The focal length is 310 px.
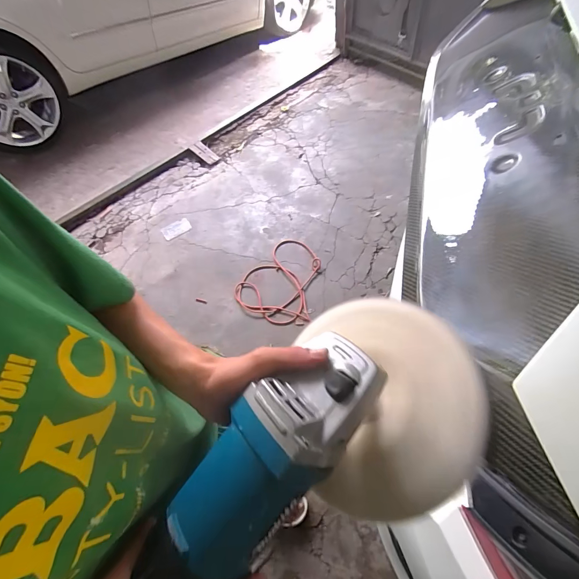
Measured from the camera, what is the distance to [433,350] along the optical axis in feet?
1.07

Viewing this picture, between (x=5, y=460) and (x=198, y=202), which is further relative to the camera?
(x=198, y=202)

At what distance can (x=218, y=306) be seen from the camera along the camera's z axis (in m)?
1.54

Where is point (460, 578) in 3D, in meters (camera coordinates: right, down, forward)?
(0.323, 0.545, 0.617)

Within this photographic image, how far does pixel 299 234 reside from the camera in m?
1.72

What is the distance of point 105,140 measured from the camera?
2032 mm

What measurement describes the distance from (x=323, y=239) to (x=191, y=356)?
4.694 ft

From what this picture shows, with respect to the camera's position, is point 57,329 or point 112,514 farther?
point 112,514

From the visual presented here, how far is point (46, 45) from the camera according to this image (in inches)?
62.84

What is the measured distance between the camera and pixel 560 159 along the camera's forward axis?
375 mm

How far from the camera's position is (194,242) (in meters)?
1.73

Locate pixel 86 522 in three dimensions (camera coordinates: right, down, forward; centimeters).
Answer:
(-15.0, 17.0, 23.0)

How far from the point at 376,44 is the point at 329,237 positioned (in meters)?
1.66

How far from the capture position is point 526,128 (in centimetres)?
43.0

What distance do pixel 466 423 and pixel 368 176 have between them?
1814mm

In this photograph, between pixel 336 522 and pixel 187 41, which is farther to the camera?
pixel 187 41

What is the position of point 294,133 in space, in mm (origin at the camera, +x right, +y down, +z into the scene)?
(29, -1081, 2147)

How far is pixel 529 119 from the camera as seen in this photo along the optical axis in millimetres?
436

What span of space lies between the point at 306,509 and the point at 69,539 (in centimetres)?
104.0

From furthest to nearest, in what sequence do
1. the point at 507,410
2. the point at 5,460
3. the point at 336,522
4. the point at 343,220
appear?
the point at 343,220 → the point at 336,522 → the point at 507,410 → the point at 5,460

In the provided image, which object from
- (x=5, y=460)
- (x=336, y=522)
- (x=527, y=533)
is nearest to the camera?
(x=5, y=460)

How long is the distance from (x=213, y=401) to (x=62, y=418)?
121 mm

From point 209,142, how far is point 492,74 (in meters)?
1.94
